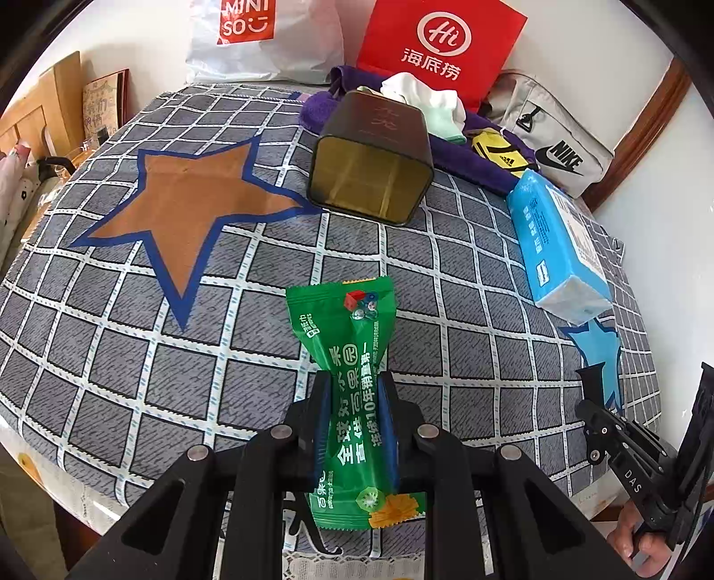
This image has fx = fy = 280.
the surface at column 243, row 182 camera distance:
186 millimeters
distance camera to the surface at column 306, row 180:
201 millimeters
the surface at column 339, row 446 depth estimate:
98 millimeters
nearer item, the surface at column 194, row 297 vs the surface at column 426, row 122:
the surface at column 194, row 297
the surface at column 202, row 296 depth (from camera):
139 millimeters
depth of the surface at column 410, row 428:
79 millimeters
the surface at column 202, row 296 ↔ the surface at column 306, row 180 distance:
124 millimeters
